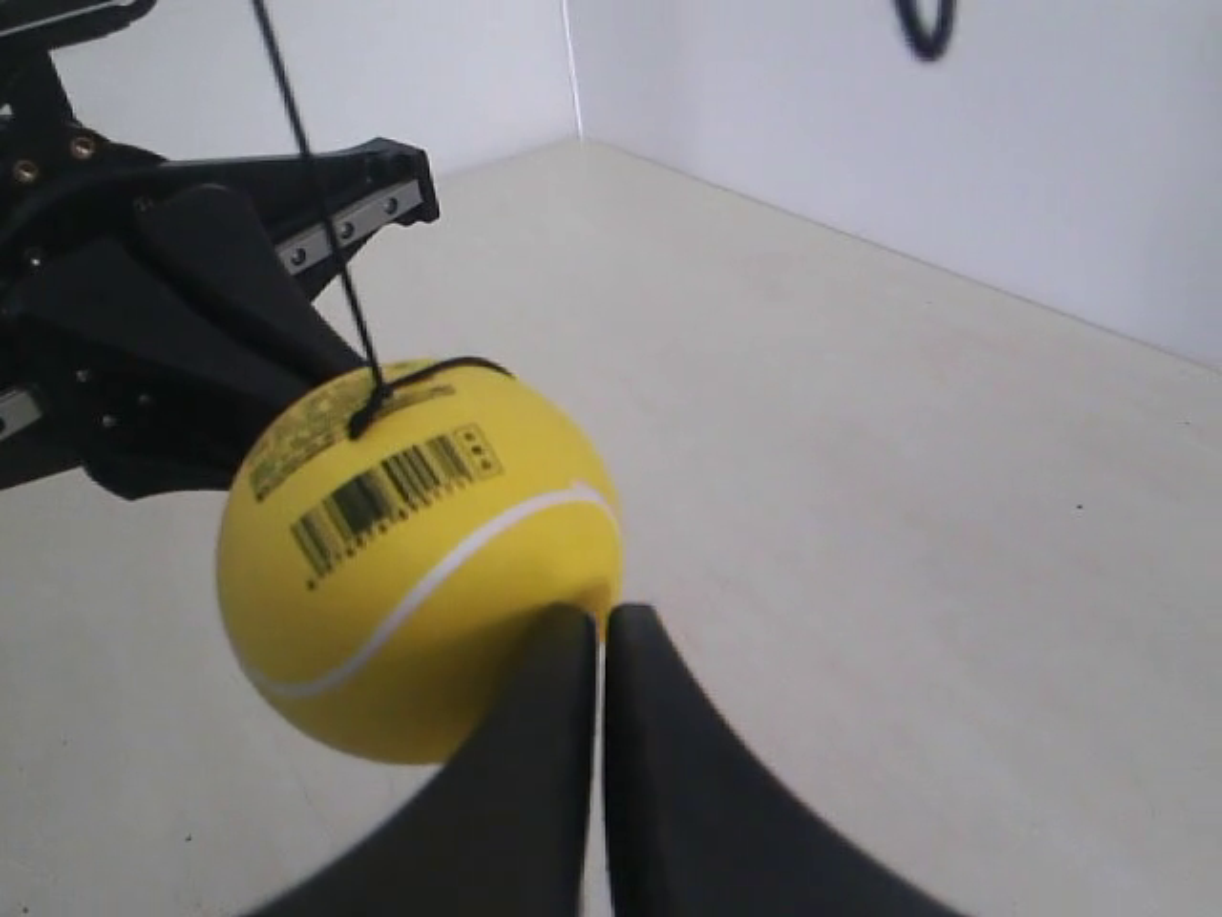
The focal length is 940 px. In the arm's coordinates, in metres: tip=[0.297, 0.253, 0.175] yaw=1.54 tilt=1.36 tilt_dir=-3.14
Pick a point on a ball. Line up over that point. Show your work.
Ball: at (411, 554)
Going straight down, the gripper lands at: (604, 670)
Offset right in the picture ≈ -0.018 m
Offset up in the picture ≈ -0.006 m, ignoring height (the point only appears above the landing spot because of the viewpoint)
Picture right, in the arm's axes = (cos(yaw), sin(yaw)) = (cos(1.54), sin(1.54)) = (0.031, 1.000)
Picture up, in the arm's axes = (-sin(yaw), cos(yaw)) = (-1.000, 0.031)
Move = offset right · picture right + offset up · picture up = -0.018 · (0.031, 1.000) + (-0.006) · (-1.000, 0.031) = (0.005, -0.018) m
Target = tip + move = (0.297, 0.253) + (0.005, -0.018) = (0.302, 0.235) m
Length of the move = √(0.005² + (-0.018)²) = 0.019 m
Lined up before moving (within 0.02 m)? 0.019 < 0.02, so yes
